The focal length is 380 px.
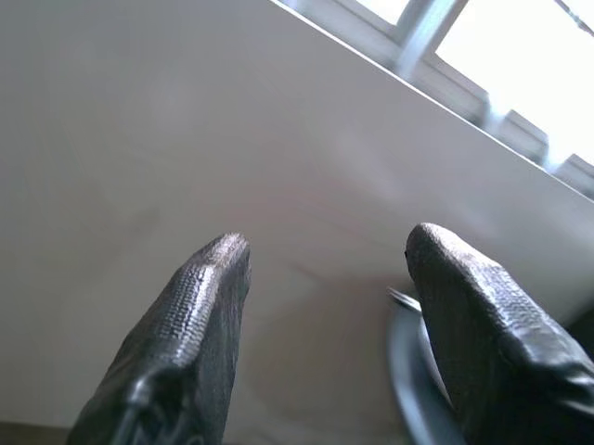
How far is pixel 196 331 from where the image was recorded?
0.203 ft

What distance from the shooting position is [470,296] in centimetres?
6.8

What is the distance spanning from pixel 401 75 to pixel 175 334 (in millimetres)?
569

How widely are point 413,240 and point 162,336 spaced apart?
0.068m

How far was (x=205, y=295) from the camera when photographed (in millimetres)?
69

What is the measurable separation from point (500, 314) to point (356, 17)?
1.745ft

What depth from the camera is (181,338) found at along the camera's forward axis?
0.060m

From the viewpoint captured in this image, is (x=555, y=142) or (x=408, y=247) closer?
(x=408, y=247)

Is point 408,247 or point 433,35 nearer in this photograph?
point 408,247

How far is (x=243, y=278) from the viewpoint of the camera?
9.6 cm

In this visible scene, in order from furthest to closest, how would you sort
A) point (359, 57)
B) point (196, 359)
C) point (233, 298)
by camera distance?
point (359, 57)
point (233, 298)
point (196, 359)

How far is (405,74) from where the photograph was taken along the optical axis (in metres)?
0.553

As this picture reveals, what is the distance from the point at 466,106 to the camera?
603mm

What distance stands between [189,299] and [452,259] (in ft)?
0.172

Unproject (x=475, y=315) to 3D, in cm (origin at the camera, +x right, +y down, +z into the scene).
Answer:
(3.1, 1.7, 6.6)

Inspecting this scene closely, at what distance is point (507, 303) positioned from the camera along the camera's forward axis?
2.51 inches

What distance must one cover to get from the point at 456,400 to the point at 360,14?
0.536 metres

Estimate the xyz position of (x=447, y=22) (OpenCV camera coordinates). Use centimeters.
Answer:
(20.7, -26.7, 51.6)

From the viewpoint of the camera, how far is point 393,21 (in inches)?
20.60

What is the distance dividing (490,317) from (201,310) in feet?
0.161

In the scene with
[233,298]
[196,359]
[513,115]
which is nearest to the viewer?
[196,359]

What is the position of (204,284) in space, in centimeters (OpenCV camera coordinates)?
(-1.7, 1.3, 7.1)

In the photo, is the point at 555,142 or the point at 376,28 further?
the point at 555,142
